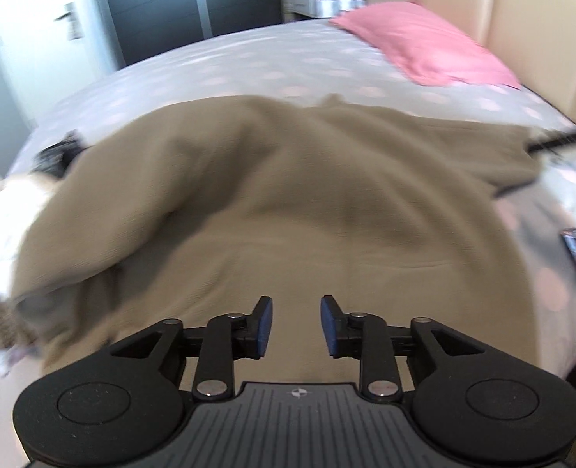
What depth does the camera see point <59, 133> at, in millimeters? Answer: 749 millimeters
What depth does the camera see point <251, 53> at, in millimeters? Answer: 928 millimeters
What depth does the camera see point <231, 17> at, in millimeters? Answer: 1798 millimeters
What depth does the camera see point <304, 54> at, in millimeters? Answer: 873 millimeters
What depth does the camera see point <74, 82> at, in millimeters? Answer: 1587 millimeters
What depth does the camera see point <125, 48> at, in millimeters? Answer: 1664 millimeters
